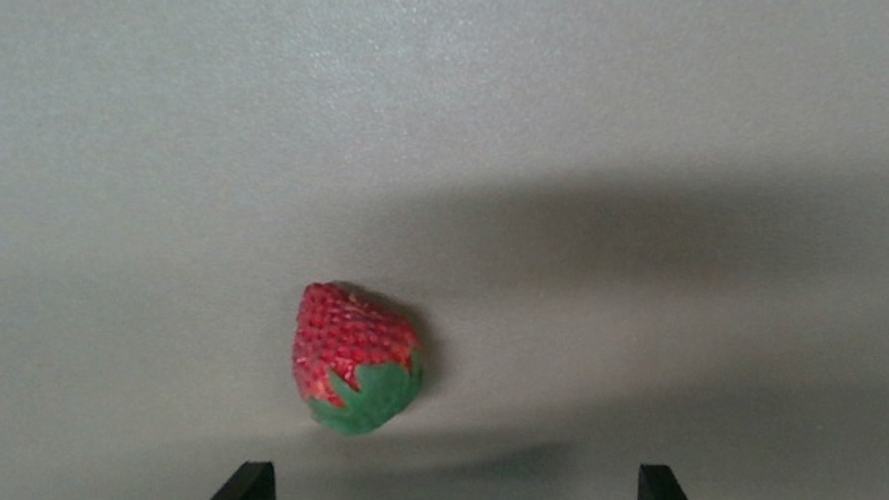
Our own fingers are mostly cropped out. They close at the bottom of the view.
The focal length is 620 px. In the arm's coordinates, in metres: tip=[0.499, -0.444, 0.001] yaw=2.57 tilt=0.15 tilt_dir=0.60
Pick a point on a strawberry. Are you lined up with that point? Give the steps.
Strawberry: pixel (356, 366)
Where the gripper would land: (461, 460)
Error right in the picture ≈ -0.021 m
Error up in the picture ≈ 0.038 m
Picture right, in the arm's axes = (cos(yaw), sin(yaw)) = (cos(2.57), sin(2.57)) = (-0.841, 0.541)
Picture up, in the arm's axes = (-sin(yaw), cos(yaw)) = (-0.541, -0.841)
Move = error right × picture right + error up × picture up = -0.021 × (-0.841, 0.541) + 0.038 × (-0.541, -0.841) = (-0.003, -0.043) m
Goal = tip + move = (0.499, -0.444) + (-0.003, -0.043) = (0.496, -0.487) m
Length of the move = √((-0.003)² + (-0.043)²) = 0.043 m
Lined up (within 0.02 m)? 0.043 ≥ 0.02, so no
